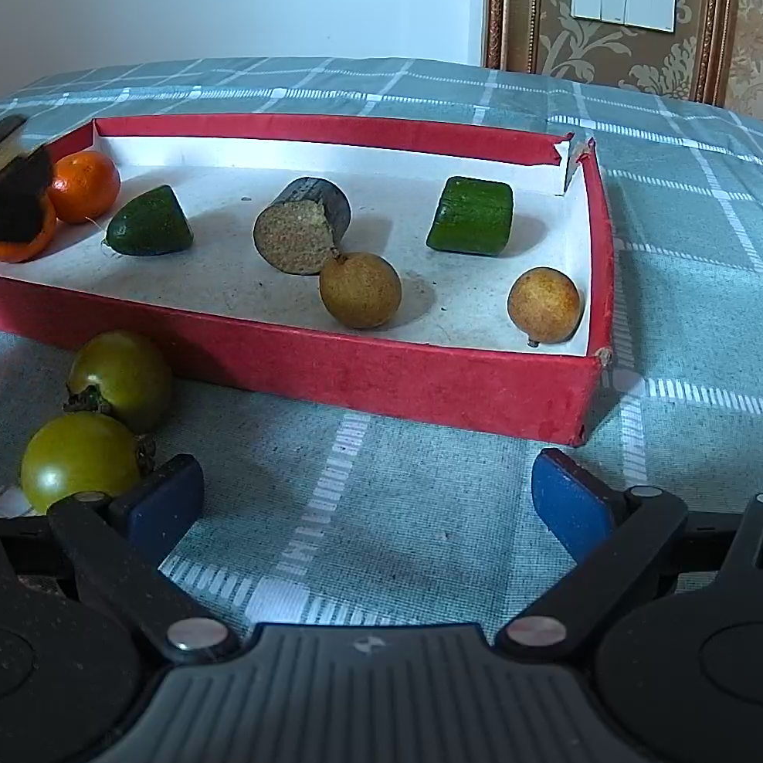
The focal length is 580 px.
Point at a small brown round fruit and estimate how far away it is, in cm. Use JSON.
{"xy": [543, 303], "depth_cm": 19.2}
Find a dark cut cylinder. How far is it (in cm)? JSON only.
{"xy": [306, 220], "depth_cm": 22.4}
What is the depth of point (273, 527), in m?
0.148
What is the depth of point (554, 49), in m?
0.746
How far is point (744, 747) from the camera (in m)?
0.034
